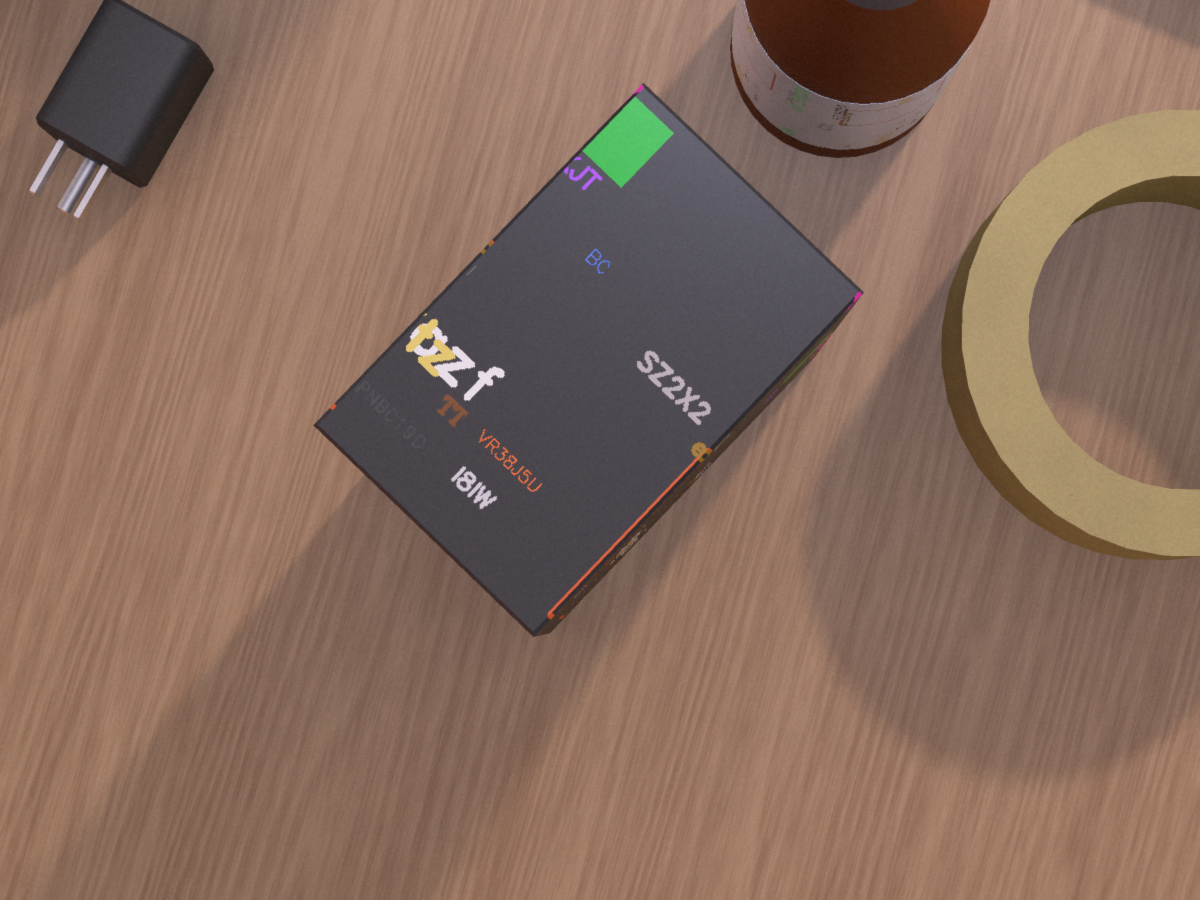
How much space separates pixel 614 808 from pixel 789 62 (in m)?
0.204

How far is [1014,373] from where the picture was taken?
2.491 ft

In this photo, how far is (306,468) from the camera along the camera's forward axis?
80.7cm

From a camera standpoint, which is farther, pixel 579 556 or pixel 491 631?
pixel 491 631

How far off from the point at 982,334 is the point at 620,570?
0.375ft

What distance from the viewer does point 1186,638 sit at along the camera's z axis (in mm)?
803

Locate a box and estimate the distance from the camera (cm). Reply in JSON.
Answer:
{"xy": [591, 362], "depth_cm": 64.7}

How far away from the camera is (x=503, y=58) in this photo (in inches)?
31.98

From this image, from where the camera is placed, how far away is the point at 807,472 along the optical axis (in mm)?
806

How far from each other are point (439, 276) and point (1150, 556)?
0.634ft

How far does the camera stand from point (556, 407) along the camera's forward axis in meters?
0.646

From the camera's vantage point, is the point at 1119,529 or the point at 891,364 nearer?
the point at 1119,529

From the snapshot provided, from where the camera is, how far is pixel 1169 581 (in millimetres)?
804

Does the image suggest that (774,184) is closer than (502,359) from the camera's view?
No

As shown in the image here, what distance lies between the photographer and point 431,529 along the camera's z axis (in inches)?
25.39

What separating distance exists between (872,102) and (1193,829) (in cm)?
21.1

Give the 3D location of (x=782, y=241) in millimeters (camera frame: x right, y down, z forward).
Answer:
(37, -43, 648)

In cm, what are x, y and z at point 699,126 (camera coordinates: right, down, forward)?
(2.6, -8.3, 81.1)
